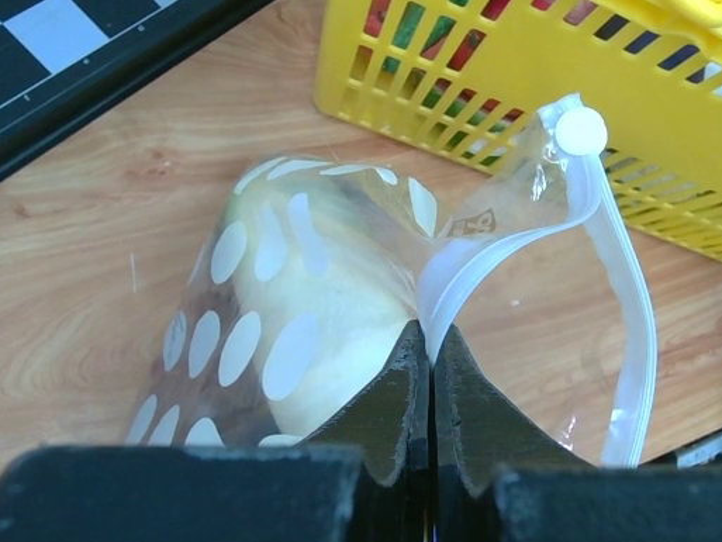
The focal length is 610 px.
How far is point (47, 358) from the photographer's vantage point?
346 millimetres

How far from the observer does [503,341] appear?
0.413 m

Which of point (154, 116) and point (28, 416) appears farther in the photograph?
point (154, 116)

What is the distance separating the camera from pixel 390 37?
0.952 feet

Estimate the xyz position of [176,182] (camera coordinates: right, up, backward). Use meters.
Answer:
(-0.109, 0.053, -0.382)

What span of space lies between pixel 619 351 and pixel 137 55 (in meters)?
0.373

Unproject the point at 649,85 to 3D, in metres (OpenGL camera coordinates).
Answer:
(0.131, 0.085, -0.260)

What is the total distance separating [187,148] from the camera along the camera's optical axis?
38.8 centimetres

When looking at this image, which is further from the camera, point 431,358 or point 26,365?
point 26,365

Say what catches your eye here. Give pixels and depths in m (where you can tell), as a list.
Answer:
- zip-top bag [254,330]
- yellow basket [676,103]: 0.267 m
- checkerboard [2,48]: 0.337 m

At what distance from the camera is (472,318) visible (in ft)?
1.349

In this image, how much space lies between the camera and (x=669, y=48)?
0.230 m

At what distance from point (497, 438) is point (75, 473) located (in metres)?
0.056

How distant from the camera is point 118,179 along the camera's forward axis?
0.374 metres

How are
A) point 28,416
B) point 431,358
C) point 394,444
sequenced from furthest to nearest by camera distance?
point 28,416, point 431,358, point 394,444

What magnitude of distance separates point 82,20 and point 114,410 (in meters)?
0.213

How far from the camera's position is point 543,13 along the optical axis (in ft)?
0.777

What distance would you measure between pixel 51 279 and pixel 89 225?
3.5 centimetres
